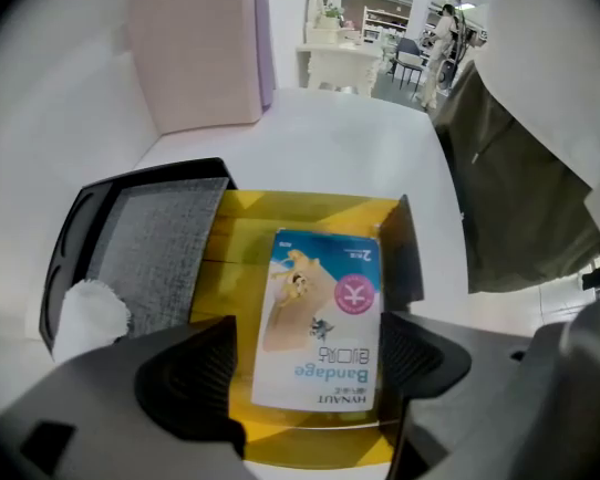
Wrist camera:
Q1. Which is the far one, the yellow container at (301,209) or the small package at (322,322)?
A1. The yellow container.

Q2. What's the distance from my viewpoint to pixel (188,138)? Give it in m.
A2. 0.258 metres.

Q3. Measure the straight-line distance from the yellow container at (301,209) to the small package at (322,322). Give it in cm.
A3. 9.5 centimetres.

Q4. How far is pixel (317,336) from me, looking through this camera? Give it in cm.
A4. 11.3 centimetres.

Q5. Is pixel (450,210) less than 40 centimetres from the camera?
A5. Yep.

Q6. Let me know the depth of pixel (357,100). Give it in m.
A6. 0.285 metres.

